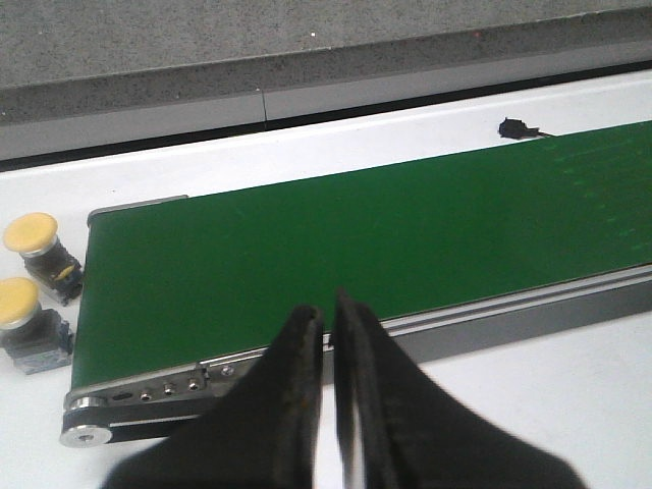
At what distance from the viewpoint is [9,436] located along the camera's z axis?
0.352 metres

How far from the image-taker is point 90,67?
1.651ft

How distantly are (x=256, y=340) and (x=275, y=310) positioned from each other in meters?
0.025

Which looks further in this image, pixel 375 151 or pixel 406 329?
pixel 375 151

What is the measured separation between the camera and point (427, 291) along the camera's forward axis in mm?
346

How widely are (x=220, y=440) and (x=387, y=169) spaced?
38.3cm

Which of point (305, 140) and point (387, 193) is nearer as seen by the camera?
point (387, 193)

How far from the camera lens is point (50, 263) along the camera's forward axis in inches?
15.67

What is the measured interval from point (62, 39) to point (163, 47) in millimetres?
115

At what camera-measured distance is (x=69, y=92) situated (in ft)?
1.635

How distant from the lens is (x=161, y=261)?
36.9cm

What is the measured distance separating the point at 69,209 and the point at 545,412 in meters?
0.461

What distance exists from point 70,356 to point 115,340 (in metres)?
0.094

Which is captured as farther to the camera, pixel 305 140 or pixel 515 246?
pixel 305 140

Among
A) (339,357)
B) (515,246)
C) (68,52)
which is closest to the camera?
(339,357)

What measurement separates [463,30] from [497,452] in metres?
0.560

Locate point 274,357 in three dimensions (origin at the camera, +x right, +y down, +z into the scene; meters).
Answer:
(-0.010, 0.025, 0.091)

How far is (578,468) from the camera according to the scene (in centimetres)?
32.9

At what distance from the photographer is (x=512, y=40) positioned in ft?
1.891

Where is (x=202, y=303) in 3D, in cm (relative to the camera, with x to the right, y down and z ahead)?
(-8.5, 5.6, 34.3)

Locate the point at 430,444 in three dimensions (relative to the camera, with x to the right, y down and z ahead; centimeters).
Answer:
(1.3, 2.8, 6.3)

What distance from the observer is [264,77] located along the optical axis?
0.538 m

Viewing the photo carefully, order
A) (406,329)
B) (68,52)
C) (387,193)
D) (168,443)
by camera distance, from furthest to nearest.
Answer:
(68,52) > (387,193) > (406,329) > (168,443)
